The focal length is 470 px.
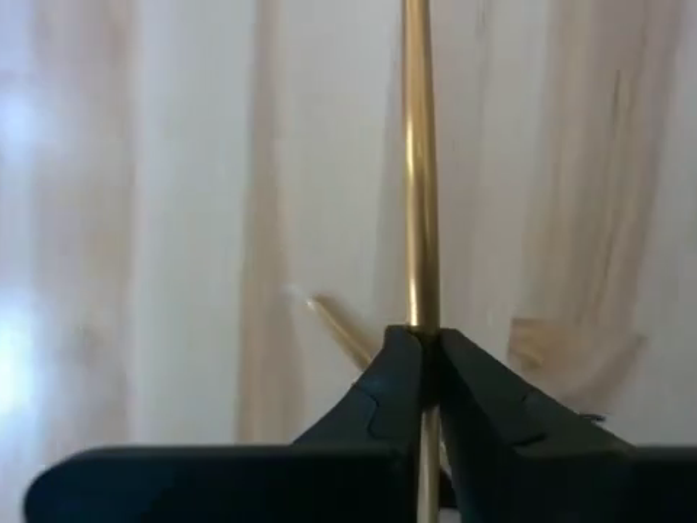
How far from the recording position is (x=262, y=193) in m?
0.154

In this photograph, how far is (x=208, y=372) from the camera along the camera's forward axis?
0.552 feet

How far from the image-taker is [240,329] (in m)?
0.163

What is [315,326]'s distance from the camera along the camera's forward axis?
154 mm

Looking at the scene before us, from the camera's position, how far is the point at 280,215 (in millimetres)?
153

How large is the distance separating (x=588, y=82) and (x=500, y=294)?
6.3 centimetres

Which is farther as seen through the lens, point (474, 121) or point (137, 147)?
point (137, 147)

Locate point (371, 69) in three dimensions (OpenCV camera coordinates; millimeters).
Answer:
(7, -57, 139)

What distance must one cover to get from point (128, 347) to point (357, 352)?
87 millimetres

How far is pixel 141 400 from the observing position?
0.178 m

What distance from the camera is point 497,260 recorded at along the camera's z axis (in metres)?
0.135

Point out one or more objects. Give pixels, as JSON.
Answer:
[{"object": "thin rod", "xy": [421, 160]}]

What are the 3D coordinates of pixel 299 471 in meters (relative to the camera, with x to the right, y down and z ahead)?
(-0.004, 0.016, 0.035)

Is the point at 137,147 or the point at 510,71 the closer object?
the point at 510,71

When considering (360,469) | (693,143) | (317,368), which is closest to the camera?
(360,469)

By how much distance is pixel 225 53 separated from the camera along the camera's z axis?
15.2cm

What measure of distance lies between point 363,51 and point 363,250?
0.194 feet

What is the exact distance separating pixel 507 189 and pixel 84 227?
0.147 metres
